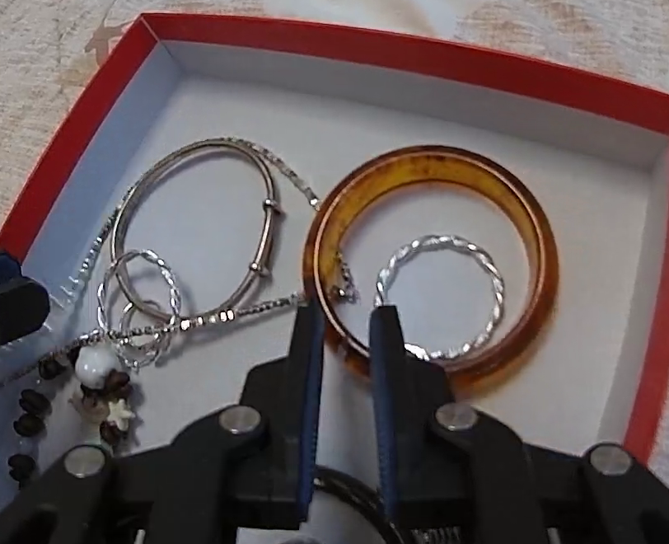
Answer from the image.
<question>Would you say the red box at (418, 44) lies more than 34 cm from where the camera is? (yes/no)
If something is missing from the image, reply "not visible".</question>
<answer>No</answer>
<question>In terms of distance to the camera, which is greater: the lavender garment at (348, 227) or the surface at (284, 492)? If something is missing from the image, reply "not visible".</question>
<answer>not visible</answer>
